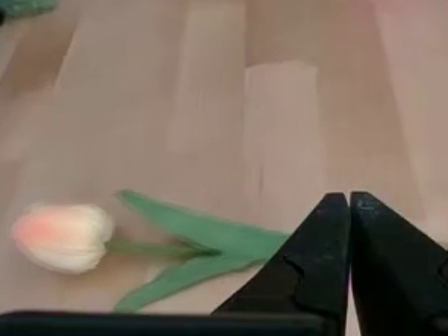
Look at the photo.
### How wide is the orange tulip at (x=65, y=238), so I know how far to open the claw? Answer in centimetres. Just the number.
3

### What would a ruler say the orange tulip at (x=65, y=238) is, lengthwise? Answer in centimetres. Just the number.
5

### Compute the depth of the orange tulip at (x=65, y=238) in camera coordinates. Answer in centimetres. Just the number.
24

